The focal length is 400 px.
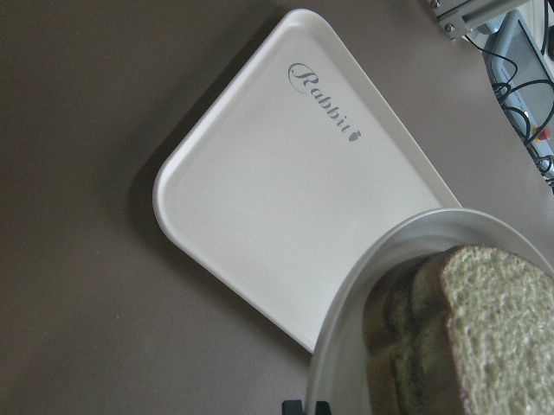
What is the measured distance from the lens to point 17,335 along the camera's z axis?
19.2 centimetres

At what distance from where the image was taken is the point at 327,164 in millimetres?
328

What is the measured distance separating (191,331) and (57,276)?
8.2cm

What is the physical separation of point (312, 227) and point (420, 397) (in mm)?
176

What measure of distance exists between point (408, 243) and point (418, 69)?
28.7 centimetres

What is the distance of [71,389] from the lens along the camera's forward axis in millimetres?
203

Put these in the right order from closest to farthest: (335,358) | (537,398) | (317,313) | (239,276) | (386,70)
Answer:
(537,398)
(335,358)
(239,276)
(317,313)
(386,70)

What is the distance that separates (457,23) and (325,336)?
0.42 metres

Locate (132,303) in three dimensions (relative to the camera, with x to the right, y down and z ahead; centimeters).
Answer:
(-8.1, 5.3, 22.5)

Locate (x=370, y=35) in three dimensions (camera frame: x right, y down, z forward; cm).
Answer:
(8.8, -16.6, 38.3)

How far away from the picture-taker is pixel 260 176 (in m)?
0.29

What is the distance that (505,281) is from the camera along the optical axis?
16.6 centimetres

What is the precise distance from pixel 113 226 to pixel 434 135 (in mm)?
340

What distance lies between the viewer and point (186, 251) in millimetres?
238

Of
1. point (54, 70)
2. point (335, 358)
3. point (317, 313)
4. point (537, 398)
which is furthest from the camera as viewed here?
point (317, 313)

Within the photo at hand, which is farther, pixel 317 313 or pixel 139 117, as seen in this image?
pixel 317 313

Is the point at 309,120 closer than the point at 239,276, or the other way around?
the point at 239,276

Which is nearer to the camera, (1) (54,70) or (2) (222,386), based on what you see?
(1) (54,70)

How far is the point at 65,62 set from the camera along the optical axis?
219 millimetres

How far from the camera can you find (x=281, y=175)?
29.8 centimetres

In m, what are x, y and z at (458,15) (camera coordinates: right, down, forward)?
(0.198, -0.214, 0.439)

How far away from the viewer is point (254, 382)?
0.27 metres

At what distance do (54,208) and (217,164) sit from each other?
10.0cm
